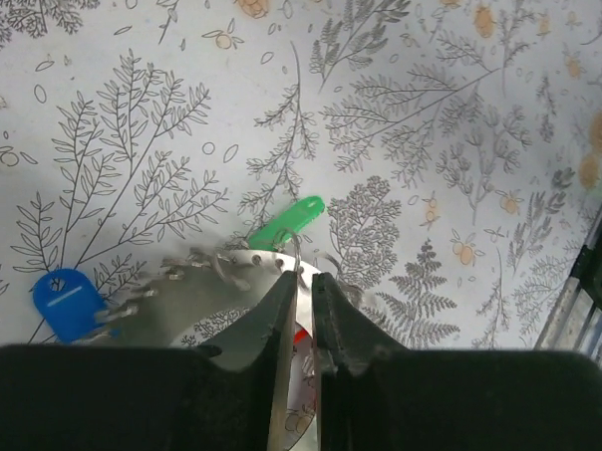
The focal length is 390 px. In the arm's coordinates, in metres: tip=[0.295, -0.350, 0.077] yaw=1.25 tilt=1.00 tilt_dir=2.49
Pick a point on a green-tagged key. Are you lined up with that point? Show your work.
Green-tagged key: pixel (274, 234)
Spot straight below the gripper: (254, 272)
Error right in the image ≈ 0.010 m
Error up in the image ≈ 0.020 m
Image right, in the arm's axes = (cos(yaw), sin(yaw)) = (cos(1.25), sin(1.25)) = (0.315, 0.949)
Image up, in the arm's axes = (-sin(yaw), cos(yaw)) = (-0.949, 0.315)
Move = error right × image right + error up × image up = 0.010 × (0.315, 0.949) + 0.020 × (-0.949, 0.315) = (-0.016, 0.016) m
New position = tip + move = (0.295, -0.350) + (-0.016, 0.016) = (0.279, -0.334) m
Distance to move = √((-0.016)² + 0.016²) = 0.023 m
Lined up (within 0.02 m)? 0.023 ≥ 0.02, so no
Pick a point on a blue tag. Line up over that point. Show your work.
Blue tag: pixel (68, 309)
Spot straight below the gripper: (254, 272)
Error right in the image ≈ -0.083 m
Error up in the image ≈ -0.014 m
Image right, in the arm's axes = (cos(yaw), sin(yaw)) = (cos(1.25), sin(1.25)) = (0.315, 0.949)
Image up, in the arm's axes = (-sin(yaw), cos(yaw)) = (-0.949, 0.315)
Move = error right × image right + error up × image up = -0.083 × (0.315, 0.949) + (-0.014) × (-0.949, 0.315) = (-0.013, -0.083) m
New position = tip + move = (0.295, -0.350) + (-0.013, -0.083) = (0.282, -0.433) m
Distance to move = √((-0.013)² + (-0.083)²) = 0.084 m
Already lined up (within 0.02 m)? 0.084 ≥ 0.02, so no
